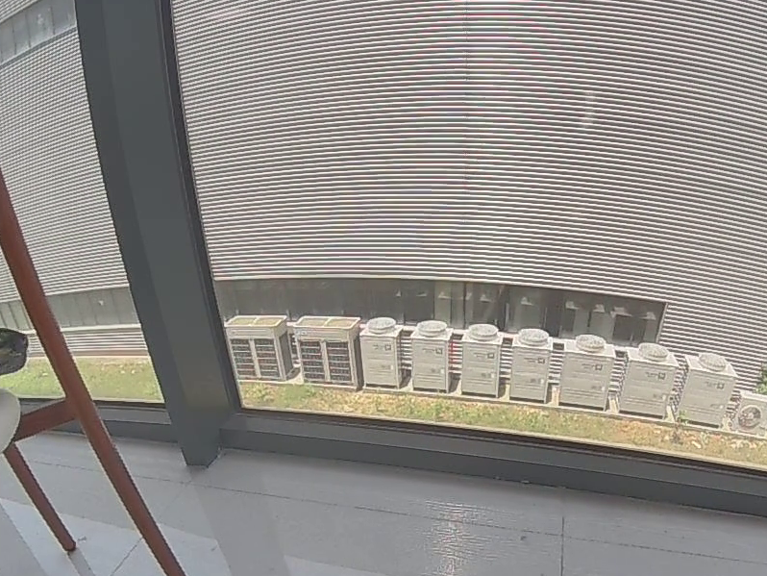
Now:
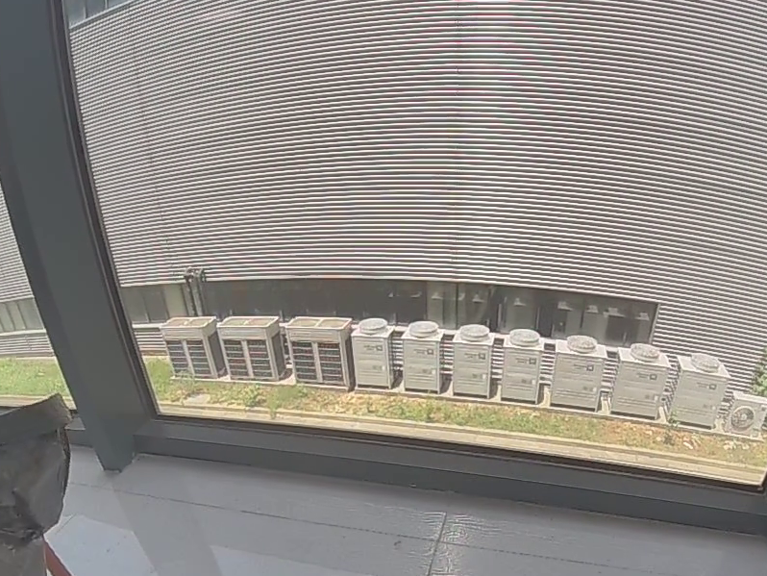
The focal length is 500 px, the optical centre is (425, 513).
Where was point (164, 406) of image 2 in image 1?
[244, 399]
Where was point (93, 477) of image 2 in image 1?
[177, 473]
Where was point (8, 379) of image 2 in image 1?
hidden
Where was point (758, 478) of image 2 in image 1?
out of view
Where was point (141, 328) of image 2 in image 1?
[234, 318]
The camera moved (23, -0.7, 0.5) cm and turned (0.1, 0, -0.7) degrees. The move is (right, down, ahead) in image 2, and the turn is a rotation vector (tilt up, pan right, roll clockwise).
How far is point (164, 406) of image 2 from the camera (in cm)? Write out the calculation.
Same point in image 1: (244, 399)
Lens distortion: too large to triangulate
Estimated depth ≈ 112.8 cm
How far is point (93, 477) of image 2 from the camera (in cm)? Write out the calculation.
Same point in image 1: (177, 473)
Lens distortion: too large to triangulate
Estimated depth ≈ 106.1 cm
